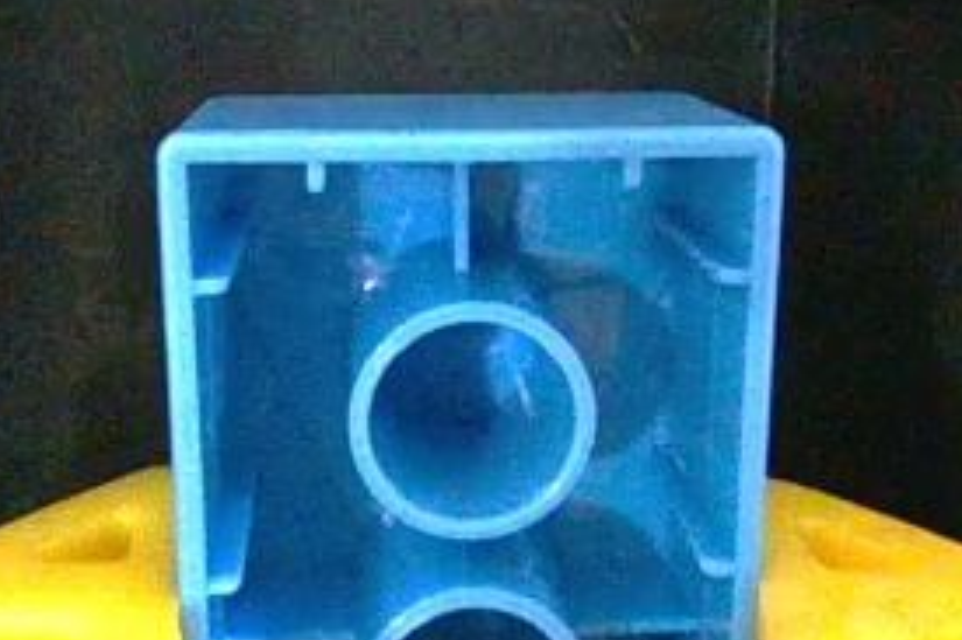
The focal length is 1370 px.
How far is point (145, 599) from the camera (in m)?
0.07
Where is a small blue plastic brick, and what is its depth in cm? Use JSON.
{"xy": [386, 582], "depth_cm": 8.0}
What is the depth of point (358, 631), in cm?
7.8
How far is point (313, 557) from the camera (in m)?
0.08
